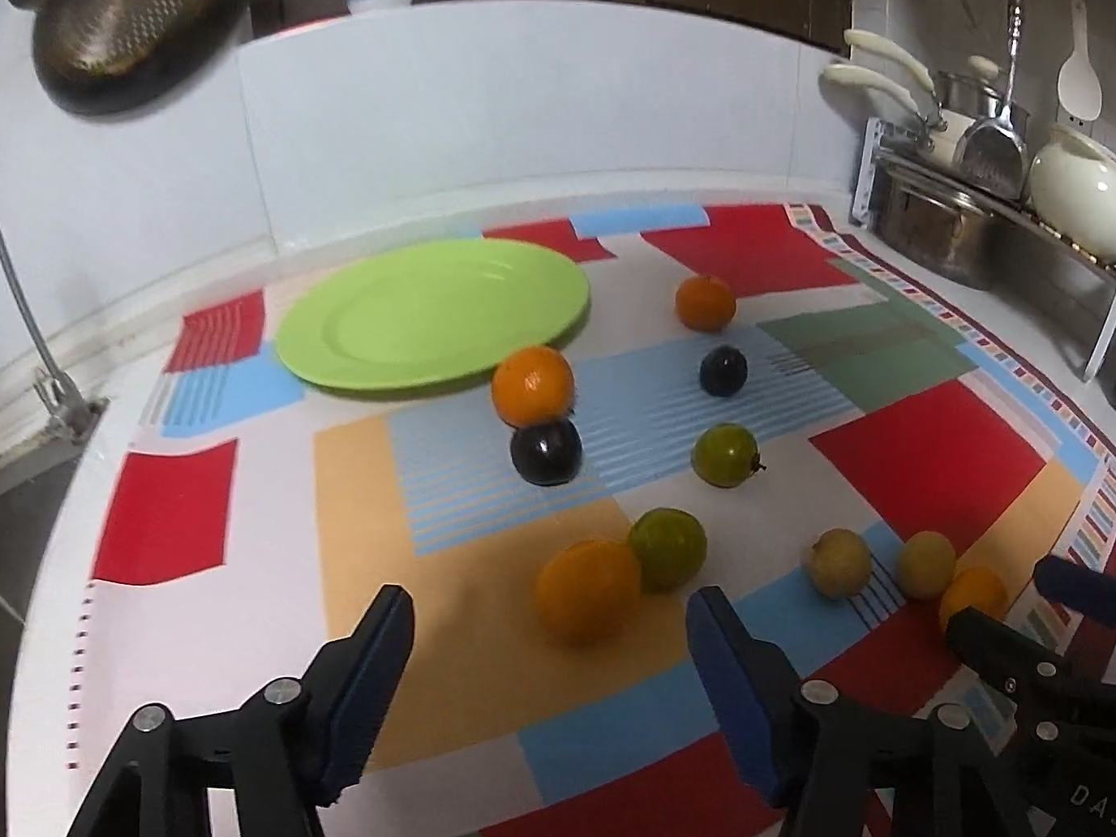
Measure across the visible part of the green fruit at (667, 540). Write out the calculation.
Actual span ≈ 3.0 cm
Endpoints: (658, 508), (682, 586)
Span in pixels = √((682 - 658)² + (586 - 508)²) = 82 px
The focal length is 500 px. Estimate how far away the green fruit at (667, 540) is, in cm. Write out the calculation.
Distance from the camera = focal length × actual span / span in pixels = 500 × 3.0 / 82 = 18.3 cm
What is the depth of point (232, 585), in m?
0.181
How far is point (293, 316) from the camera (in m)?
0.321
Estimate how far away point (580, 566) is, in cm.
15.5
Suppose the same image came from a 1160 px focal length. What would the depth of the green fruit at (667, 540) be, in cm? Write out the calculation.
Distance from the camera = focal length × actual span / span in pixels = 1160 × 3.0 / 82 = 42.4 cm
